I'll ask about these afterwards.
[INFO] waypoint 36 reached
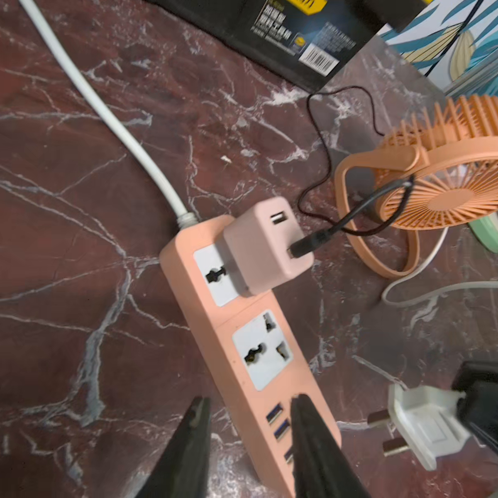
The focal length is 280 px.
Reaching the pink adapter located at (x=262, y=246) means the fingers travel 0.7 cm right, 2.5 cm up and 6.4 cm forward.
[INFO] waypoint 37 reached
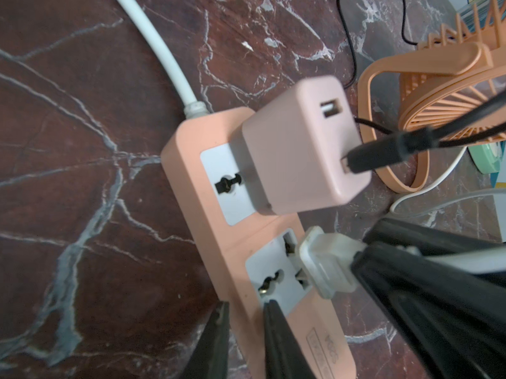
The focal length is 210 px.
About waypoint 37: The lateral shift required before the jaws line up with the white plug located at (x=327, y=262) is 3.4 cm right.
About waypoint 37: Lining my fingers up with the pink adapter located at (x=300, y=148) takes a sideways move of 1.8 cm right.
